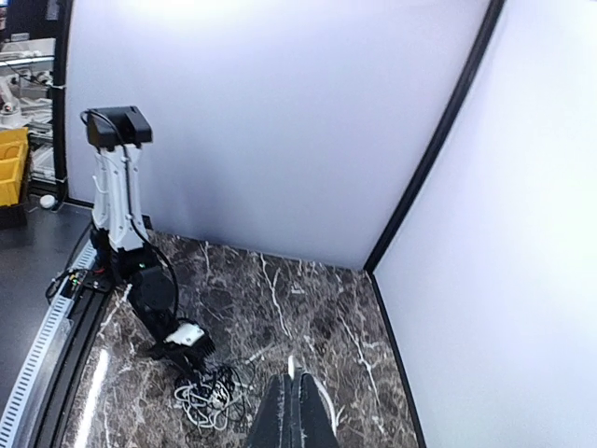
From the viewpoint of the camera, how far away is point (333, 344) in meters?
0.726

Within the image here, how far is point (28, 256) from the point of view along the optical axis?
61.6 centimetres

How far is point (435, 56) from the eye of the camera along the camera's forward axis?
0.681 meters

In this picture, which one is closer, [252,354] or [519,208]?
[519,208]

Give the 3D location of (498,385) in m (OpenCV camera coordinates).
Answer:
(0.383, 0.295, 0.449)

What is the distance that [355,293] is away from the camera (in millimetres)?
898

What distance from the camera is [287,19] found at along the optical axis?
61.9 centimetres

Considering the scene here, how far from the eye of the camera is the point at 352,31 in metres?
0.642

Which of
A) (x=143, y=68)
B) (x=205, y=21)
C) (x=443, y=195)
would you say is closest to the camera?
(x=205, y=21)

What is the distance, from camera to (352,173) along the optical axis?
864 mm

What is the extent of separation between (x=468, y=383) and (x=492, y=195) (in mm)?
392

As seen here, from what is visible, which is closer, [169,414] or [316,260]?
[169,414]

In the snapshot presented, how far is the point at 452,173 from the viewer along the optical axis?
728 millimetres

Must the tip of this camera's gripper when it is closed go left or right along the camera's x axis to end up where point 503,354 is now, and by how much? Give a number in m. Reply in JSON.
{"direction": "right", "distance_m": 0.391}

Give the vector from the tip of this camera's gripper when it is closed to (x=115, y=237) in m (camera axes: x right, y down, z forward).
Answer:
(-0.293, -0.031, 0.388)

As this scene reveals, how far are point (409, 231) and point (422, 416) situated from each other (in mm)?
506

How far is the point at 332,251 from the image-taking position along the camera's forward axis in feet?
3.346

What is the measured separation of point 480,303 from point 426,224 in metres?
0.293

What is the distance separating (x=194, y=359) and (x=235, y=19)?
2.323ft

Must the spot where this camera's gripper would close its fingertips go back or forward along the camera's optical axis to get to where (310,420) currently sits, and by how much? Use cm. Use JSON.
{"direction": "back", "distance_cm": 2.7}

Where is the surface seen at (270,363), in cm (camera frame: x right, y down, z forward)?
(-4.2, 29.5, 63.8)

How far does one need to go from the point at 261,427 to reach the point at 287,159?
791 mm

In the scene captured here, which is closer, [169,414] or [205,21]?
[169,414]

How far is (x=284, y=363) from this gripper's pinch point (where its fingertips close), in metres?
0.607

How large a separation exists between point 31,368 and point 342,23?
97.9 cm

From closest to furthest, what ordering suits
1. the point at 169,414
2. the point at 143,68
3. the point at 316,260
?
1. the point at 169,414
2. the point at 143,68
3. the point at 316,260

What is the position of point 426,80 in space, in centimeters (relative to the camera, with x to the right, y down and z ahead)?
(35.4, -37.2, 71.9)
